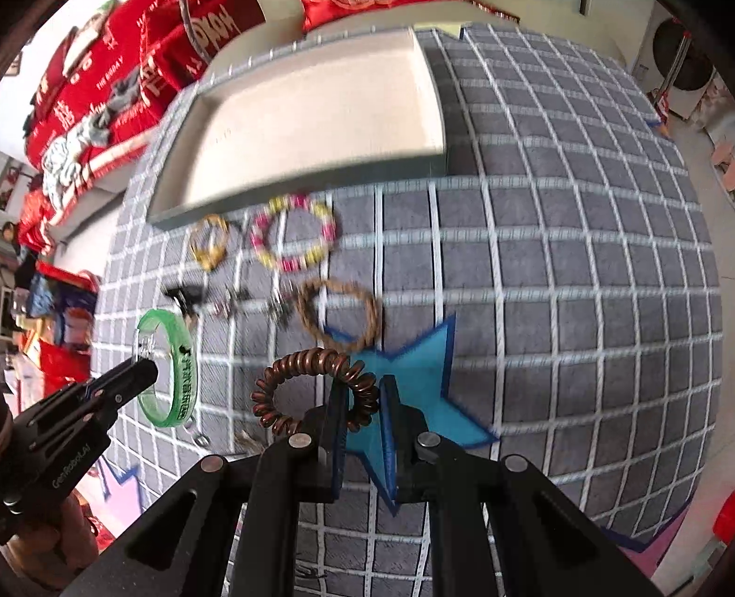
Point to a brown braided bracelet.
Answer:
(339, 312)

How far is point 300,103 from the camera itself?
24.8 centimetres

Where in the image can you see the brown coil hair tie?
(304, 363)

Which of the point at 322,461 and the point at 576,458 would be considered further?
the point at 576,458

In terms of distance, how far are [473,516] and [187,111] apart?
0.46 metres

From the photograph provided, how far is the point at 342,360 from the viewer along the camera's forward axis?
114 mm

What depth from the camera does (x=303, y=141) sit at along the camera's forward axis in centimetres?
23.3

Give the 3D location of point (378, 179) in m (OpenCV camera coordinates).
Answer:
(0.008, -0.087, 0.199)

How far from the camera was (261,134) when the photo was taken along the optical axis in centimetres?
25.1

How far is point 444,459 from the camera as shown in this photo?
0.07 metres

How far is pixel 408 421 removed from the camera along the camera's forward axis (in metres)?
0.09

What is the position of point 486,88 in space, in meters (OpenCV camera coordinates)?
(0.116, -0.205, 0.207)

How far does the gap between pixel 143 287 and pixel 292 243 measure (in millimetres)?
211

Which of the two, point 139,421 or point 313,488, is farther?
point 139,421

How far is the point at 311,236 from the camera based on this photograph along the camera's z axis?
21.3 centimetres

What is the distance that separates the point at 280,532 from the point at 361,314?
0.16 m

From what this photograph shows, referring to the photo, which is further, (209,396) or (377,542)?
(209,396)

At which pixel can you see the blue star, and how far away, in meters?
[416, 368], 0.178 meters

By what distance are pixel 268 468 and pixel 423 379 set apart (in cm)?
13.0

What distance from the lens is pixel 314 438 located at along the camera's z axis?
7.6 centimetres
